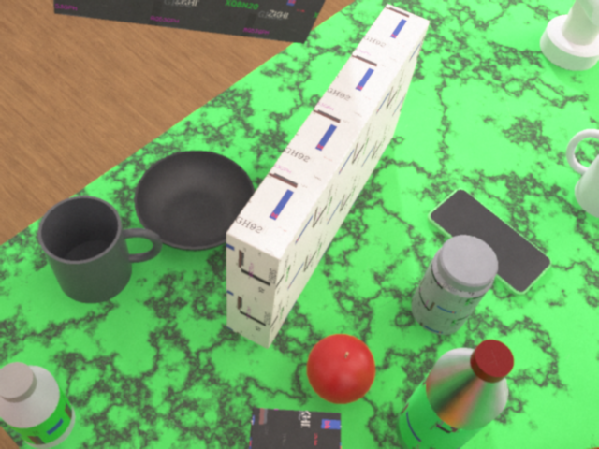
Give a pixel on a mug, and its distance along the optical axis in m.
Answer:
[87,238], 0.737 m

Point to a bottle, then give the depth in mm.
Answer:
[457, 398], 525 mm

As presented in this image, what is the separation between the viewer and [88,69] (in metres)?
2.123

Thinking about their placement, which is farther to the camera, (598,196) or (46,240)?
(598,196)

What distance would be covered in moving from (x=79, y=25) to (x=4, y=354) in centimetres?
180.5

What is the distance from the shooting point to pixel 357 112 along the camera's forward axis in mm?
627

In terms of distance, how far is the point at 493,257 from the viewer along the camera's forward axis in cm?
64.4

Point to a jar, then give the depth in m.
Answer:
(454,284), 0.633 m

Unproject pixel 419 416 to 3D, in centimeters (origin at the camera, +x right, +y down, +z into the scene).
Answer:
(10.6, 17.0, 58.6)

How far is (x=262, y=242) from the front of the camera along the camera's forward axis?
1.775 ft

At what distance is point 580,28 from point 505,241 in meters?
0.358

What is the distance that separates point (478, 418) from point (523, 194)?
1.284 feet

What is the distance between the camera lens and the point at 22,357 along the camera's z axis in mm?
669

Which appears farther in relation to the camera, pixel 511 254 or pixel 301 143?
pixel 511 254

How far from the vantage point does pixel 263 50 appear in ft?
7.354

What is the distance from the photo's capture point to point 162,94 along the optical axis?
6.869 ft

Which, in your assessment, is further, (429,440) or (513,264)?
(513,264)

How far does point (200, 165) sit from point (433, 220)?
0.287m

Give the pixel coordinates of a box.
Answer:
(318, 179)

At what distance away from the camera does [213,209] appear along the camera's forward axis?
78.0 cm

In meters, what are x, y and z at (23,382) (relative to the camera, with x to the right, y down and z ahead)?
(-0.224, 0.128, 0.537)
